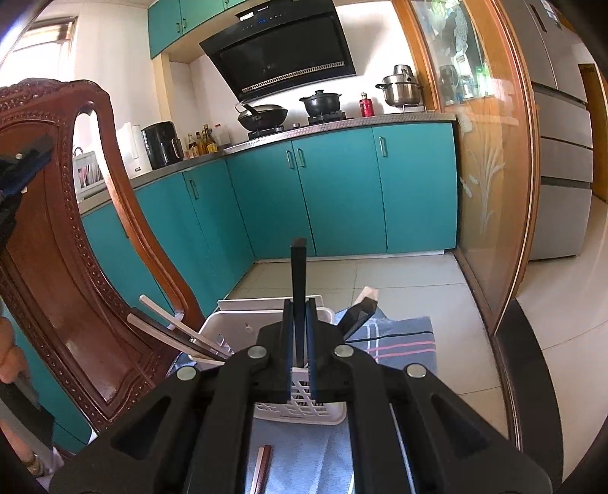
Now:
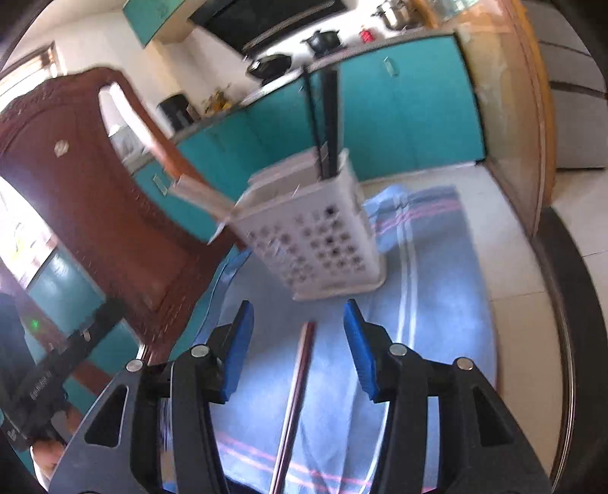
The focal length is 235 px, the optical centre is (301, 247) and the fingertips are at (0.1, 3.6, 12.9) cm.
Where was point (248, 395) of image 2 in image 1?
out of view
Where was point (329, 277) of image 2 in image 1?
[289, 412]
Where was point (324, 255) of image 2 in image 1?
[289, 403]
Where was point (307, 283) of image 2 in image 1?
[267, 410]
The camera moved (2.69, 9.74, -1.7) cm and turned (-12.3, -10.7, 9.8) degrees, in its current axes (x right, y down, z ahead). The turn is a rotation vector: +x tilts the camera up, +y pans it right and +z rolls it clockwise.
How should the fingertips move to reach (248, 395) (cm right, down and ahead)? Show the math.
In image 1: out of view, so can't triangulate
Depth by eye ≈ 21.4 cm
Right of the camera ≈ -5.8 cm
Down from the camera ≈ 16.2 cm
Offset = (right, down, depth) - fingertips = (-5.8, 16.2, 21.4) - (0.1, 3.6, 12.9) = (-5.9, 12.6, 8.5) cm
Between the fingers? no
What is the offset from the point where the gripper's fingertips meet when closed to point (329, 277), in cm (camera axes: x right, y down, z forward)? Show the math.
In image 1: (289, 412)
Lens distortion: too large to triangulate
Depth by eye ≈ 25.8 cm
Right of the camera = (x - centre x) · depth / focal length = (329 - 301) · 25.8 / 235 = 3.1 cm
Down from the camera = (y - centre y) · depth / focal length = (277 - 247) · 25.8 / 235 = 3.3 cm
Offset = (right, down, depth) - fingertips = (3.1, 3.3, 25.8) - (0.1, 3.6, 12.9) = (3.0, -0.3, 12.9) cm
Between the fingers? no
